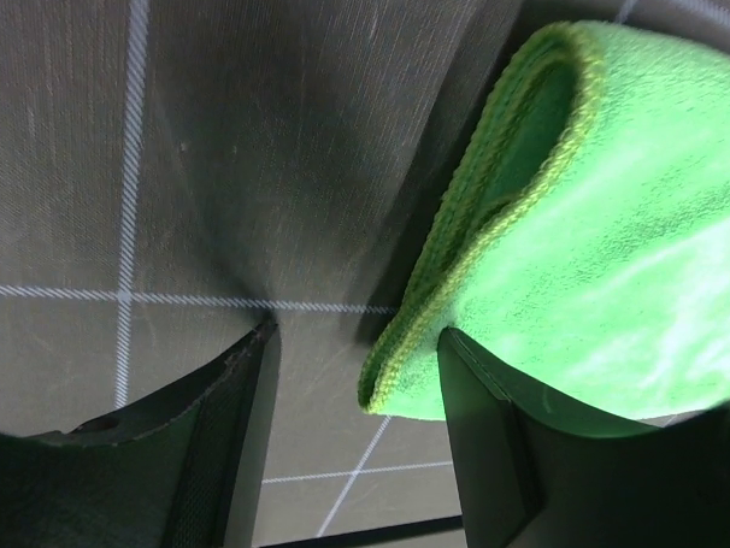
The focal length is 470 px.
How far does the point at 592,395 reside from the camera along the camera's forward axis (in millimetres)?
197

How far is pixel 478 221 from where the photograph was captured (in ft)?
0.417

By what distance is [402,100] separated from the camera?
4.45 inches

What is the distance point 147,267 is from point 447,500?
24.0 cm

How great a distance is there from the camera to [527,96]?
11.1 cm

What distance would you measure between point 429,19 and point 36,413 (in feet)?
0.524

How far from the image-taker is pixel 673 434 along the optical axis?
0.137 feet

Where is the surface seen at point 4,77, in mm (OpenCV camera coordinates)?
(-68, -37, 89)

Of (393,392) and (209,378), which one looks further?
(393,392)

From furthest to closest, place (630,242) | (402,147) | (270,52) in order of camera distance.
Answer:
(630,242) > (402,147) > (270,52)

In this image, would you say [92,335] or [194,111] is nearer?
[194,111]

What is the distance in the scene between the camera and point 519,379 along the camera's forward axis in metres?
0.098

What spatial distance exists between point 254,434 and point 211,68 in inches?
3.37

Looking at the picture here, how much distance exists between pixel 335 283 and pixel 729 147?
0.376 ft

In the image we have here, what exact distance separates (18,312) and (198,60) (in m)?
0.082

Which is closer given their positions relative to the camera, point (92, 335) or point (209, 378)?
point (209, 378)

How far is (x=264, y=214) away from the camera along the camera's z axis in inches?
4.85

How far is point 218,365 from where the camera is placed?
10.9 cm

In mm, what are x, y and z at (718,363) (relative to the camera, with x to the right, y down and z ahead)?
(161, 41, 211)

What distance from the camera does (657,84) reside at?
105 millimetres

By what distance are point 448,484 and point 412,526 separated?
0.180 feet

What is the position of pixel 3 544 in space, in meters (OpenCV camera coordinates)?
(-0.032, 0.024, 0.041)

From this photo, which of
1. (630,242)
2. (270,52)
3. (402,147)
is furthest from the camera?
(630,242)
